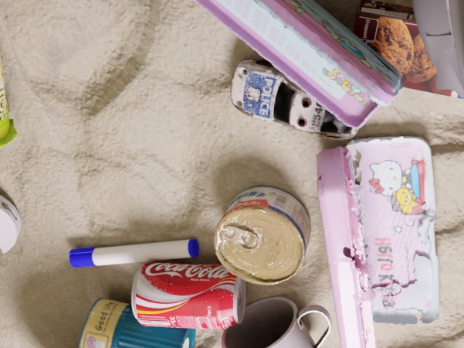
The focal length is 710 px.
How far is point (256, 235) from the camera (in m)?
0.642
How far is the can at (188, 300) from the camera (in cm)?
70.8
